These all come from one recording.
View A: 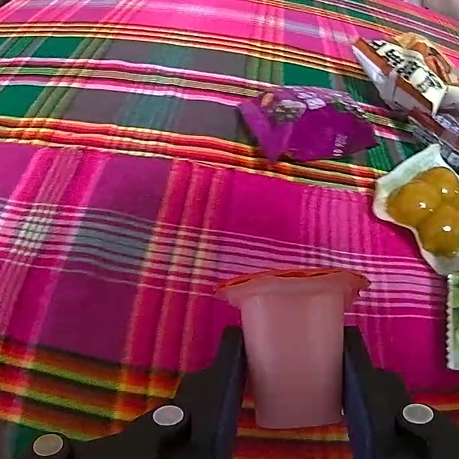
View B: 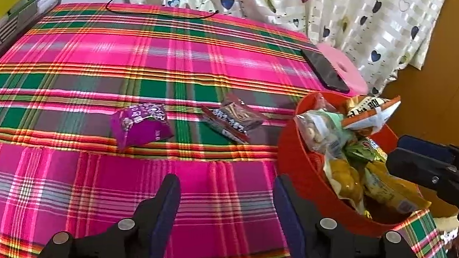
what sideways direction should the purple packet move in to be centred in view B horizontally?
Right
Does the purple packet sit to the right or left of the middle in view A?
Right
